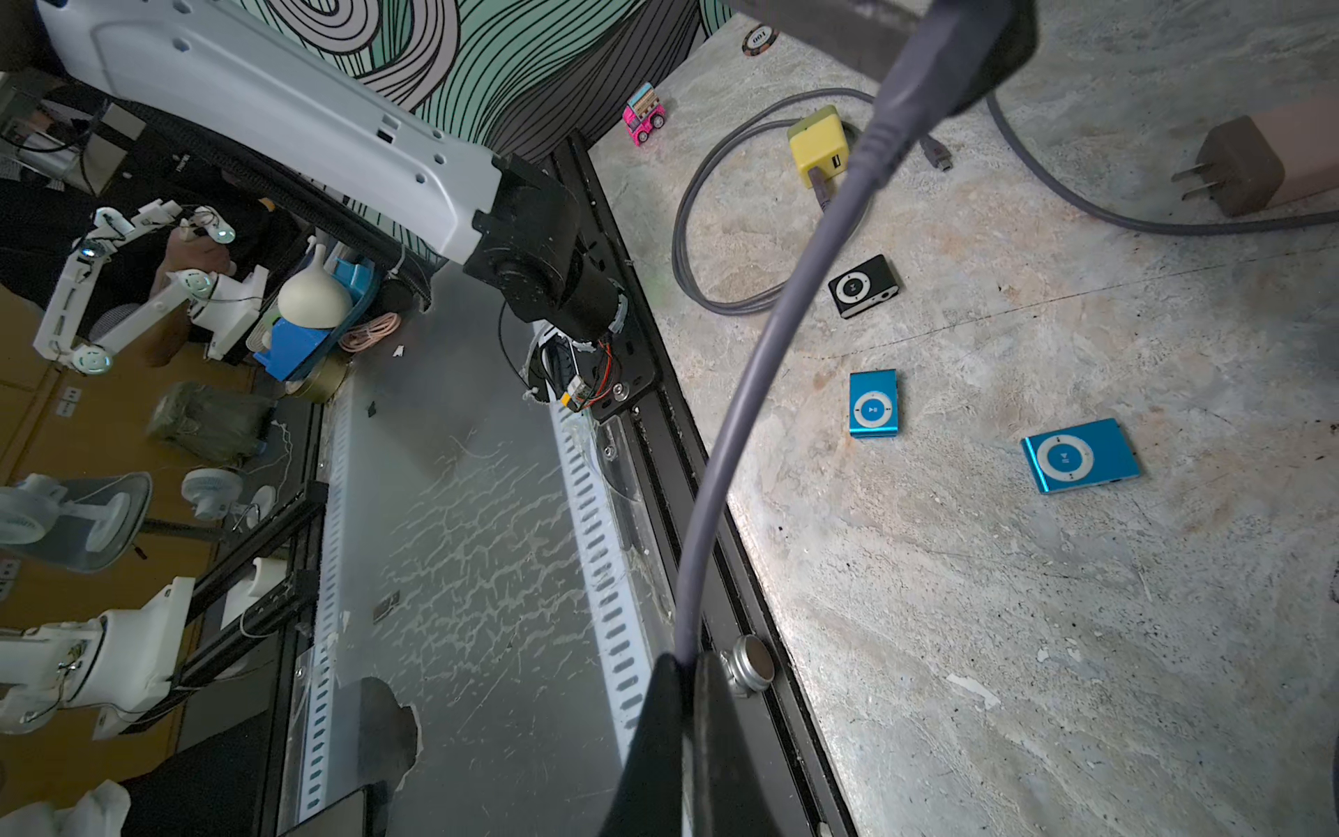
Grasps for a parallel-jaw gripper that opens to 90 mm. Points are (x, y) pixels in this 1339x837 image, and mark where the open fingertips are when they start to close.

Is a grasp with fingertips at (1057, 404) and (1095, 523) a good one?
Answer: Yes

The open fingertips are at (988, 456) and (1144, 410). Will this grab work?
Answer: Yes

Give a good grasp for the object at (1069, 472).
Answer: [[1054, 414], [1098, 513]]

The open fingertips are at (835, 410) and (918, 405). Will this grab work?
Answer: Yes

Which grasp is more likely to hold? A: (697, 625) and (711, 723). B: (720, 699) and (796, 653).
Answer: B

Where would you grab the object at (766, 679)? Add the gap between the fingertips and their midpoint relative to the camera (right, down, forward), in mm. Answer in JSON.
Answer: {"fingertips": [[723, 672], [790, 659]], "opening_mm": 43, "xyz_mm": [44, 140, 279]}

